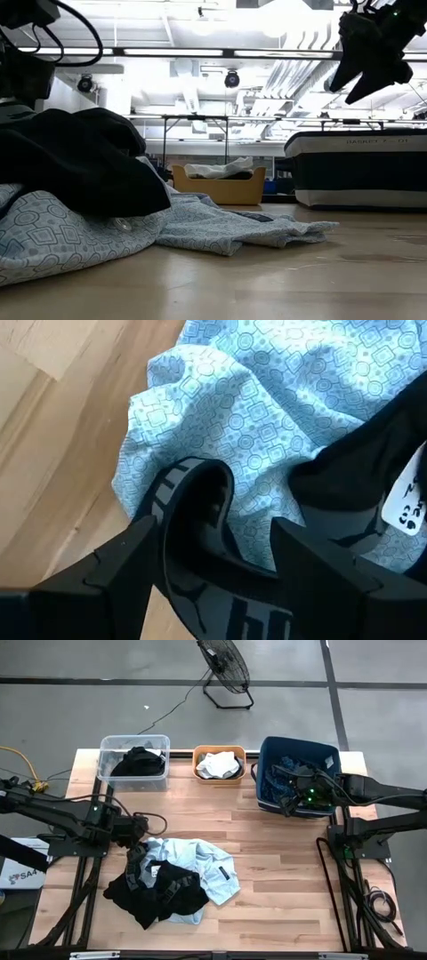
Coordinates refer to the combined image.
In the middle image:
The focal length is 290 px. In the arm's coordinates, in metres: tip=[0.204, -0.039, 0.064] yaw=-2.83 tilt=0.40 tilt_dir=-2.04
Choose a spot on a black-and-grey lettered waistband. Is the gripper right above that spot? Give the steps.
Black-and-grey lettered waistband: at (194, 520)
Where the gripper would land: (194, 520)
Error right in the picture ≈ 0.001 m
Error up in the picture ≈ -0.001 m
Picture right, in the arm's axes = (cos(yaw), sin(yaw)) = (cos(-2.83), sin(-2.83)) = (-0.952, -0.307)
Picture up, in the arm's axes = (-sin(yaw), cos(yaw)) = (0.307, -0.952)
Move = error right * picture right + error up * picture up = 0.001 * (-0.952, -0.307) + (-0.001) * (0.307, -0.952) = (-0.001, 0.001) m
New position = tip + move = (0.204, -0.039) + (-0.001, 0.001) = (0.203, -0.038) m
Distance to move = sqrt((-0.001)^2 + 0.001^2) = 0.001 m
Lined up (within 0.02 m)? 0.001 < 0.02, so yes
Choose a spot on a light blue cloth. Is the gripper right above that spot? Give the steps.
Light blue cloth: at (274, 418)
Where the gripper would land: (194, 520)
Error right in the picture ≈ 0.036 m
Error up in the picture ≈ 0.046 m
Picture right, in the arm's axes = (cos(yaw), sin(yaw)) = (cos(-2.83), sin(-2.83)) = (-0.952, -0.307)
Picture up, in the arm's axes = (-sin(yaw), cos(yaw)) = (0.307, -0.952)
Move = error right * picture right + error up * picture up = 0.036 * (-0.952, -0.307) + 0.046 * (0.307, -0.952) = (-0.020, -0.055) m
New position = tip + move = (0.204, -0.039) + (-0.020, -0.055) = (0.184, -0.094) m
Distance to move = sqrt((-0.020)^2 + (-0.055)^2) = 0.059 m
Lined up (within 0.02 m)? 0.059 >= 0.02, so no
